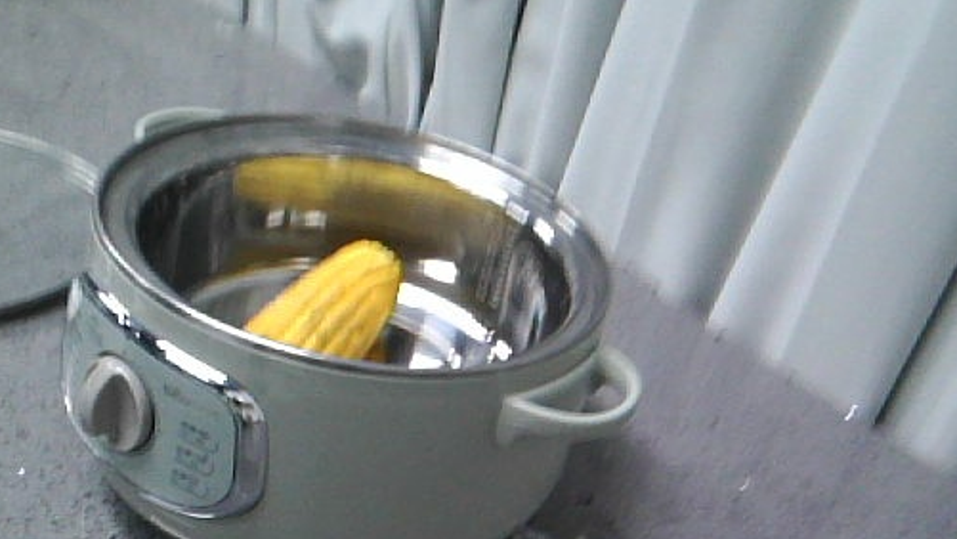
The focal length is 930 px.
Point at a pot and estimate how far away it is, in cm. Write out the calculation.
Pixel: (390, 459)
Edge pixels: (71, 292), (626, 419)
Size in the image = √((626 − 71)² + (419 − 292)²) = 569 px
True size ≈ 23.4 cm
Distance from the camera = focal length × true size / size in the image = 930 × 23.4 / 569 = 38.2 cm
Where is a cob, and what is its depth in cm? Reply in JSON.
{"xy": [333, 301], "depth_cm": 45.2}
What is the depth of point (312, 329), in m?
0.43
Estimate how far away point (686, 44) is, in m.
0.69
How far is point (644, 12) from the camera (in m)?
0.71
